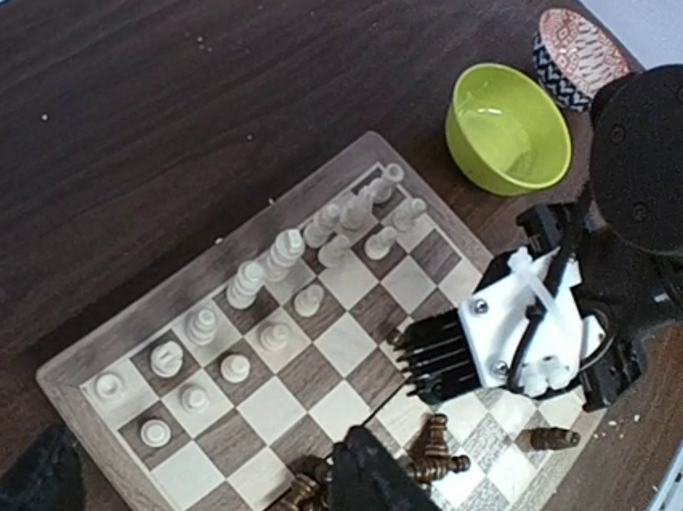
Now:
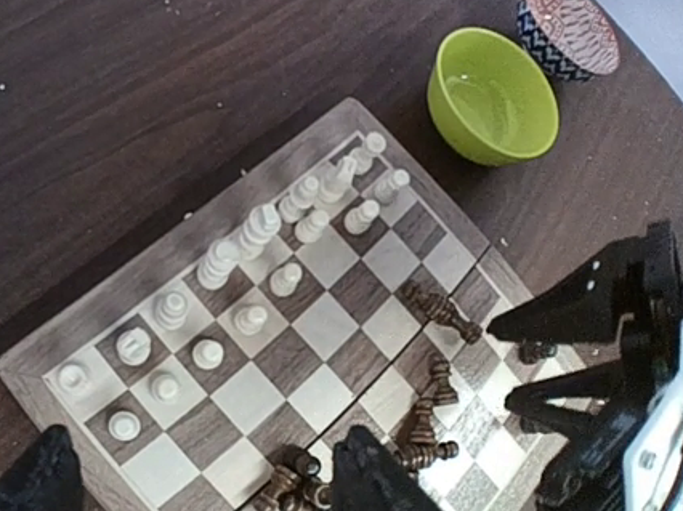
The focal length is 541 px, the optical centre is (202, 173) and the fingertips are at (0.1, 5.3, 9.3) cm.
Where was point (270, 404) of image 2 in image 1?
[292, 416]
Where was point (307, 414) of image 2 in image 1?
[326, 426]
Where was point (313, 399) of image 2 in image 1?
[333, 413]
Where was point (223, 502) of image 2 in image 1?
[246, 507]
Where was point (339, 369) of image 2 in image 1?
[357, 385]
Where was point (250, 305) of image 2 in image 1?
[276, 323]
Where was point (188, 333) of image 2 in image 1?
[217, 349]
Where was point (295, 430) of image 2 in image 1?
[315, 440]
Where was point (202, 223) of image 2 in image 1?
[232, 247]
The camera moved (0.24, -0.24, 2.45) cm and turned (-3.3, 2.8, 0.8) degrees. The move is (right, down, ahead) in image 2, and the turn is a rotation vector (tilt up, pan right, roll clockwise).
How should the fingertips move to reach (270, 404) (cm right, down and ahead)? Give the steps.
In image 1: (292, 416)
Lens distortion: too large to triangulate
Depth: about 27.4 cm
Right of the camera: about 3.7 cm
Down from the camera: about 12.5 cm
Offset = (right, down, depth) - fingertips = (3.7, 12.5, 27.4) - (0.1, 5.3, 9.3) = (3.6, 7.2, 18.1) cm
Between the fingers? no
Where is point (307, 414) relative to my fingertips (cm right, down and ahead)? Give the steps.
In image 1: (326, 426)
Lens distortion: too large to triangulate
Depth: about 27.4 cm
Right of the camera: about 5.8 cm
Down from the camera: about 13.2 cm
Offset = (right, down, depth) - fingertips = (5.8, 13.2, 27.4) - (0.1, 5.3, 9.3) = (5.7, 7.9, 18.1) cm
Between the fingers? no
